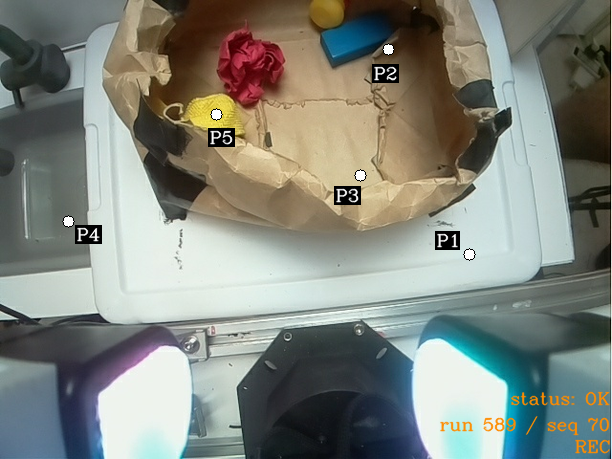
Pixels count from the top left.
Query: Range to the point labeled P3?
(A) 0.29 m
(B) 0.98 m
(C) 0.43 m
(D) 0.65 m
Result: (A) 0.29 m
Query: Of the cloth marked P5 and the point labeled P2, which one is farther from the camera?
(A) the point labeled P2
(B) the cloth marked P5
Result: (A) the point labeled P2
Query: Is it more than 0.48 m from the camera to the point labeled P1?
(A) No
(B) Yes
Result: (A) No
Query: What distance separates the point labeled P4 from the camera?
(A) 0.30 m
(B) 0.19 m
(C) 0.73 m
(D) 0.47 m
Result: (A) 0.30 m
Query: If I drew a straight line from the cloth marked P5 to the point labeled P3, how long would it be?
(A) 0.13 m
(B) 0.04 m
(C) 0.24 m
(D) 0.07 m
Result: (A) 0.13 m
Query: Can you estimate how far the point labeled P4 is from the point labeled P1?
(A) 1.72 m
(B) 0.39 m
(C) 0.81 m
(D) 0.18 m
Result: (B) 0.39 m
